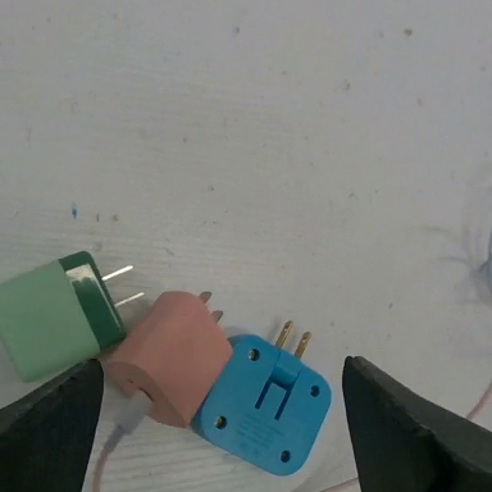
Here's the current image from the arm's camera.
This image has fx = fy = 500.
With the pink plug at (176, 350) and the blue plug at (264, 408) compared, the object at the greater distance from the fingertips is the blue plug.
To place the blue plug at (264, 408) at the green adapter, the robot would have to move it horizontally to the left in the image.
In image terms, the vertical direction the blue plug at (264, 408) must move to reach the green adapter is up.
